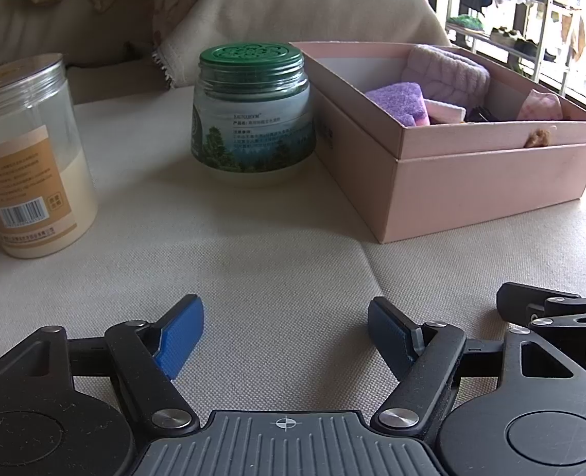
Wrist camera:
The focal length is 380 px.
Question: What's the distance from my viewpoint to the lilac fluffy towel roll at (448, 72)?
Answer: I'd estimate 12.1 in.

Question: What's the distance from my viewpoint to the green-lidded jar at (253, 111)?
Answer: I'd estimate 8.3 in.

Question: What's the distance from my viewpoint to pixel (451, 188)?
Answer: I'd estimate 7.6 in.

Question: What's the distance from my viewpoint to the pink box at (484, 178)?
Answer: I'd estimate 7.8 in.

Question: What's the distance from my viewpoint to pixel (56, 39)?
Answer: I'd estimate 29.3 in.

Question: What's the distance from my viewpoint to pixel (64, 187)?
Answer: I'd estimate 7.2 in.

